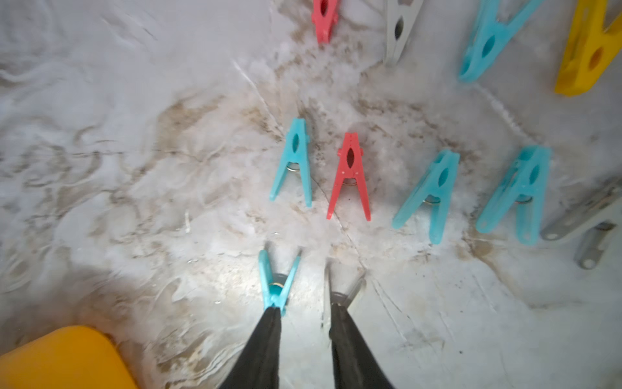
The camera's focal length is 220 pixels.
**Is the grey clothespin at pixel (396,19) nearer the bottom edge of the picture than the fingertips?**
No.

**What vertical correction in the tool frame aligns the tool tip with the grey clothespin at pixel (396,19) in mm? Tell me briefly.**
Should be 115 millimetres up.

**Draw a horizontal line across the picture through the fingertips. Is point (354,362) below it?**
Yes.

